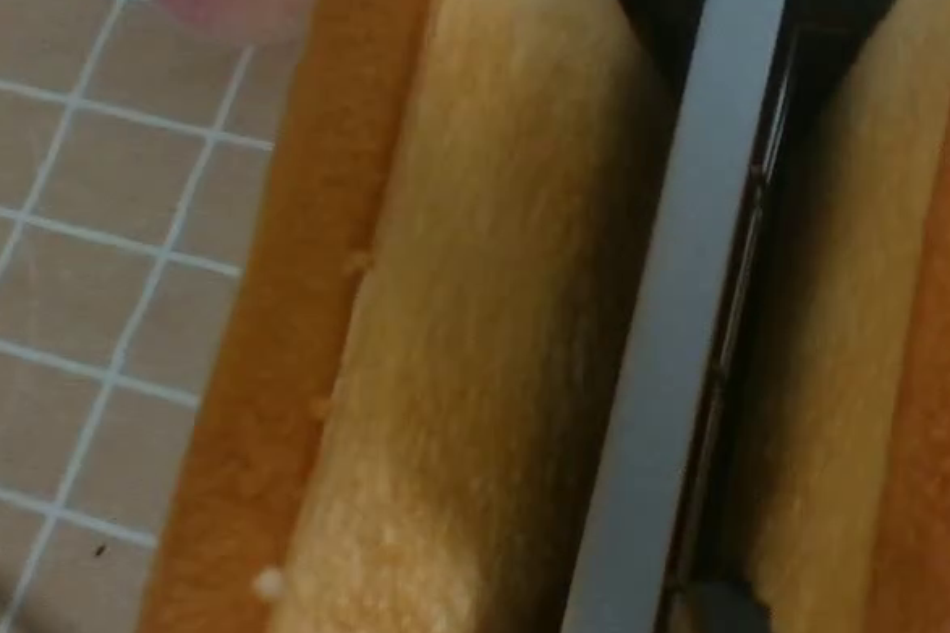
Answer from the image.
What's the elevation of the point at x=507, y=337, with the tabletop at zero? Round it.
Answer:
18 cm
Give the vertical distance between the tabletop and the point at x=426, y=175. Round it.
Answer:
21 cm
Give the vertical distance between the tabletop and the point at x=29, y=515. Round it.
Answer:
0 cm
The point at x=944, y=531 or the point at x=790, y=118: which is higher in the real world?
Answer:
the point at x=944, y=531
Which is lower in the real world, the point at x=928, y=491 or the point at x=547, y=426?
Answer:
the point at x=547, y=426
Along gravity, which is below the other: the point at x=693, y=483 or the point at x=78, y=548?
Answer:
the point at x=78, y=548
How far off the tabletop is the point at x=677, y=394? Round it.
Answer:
16 cm
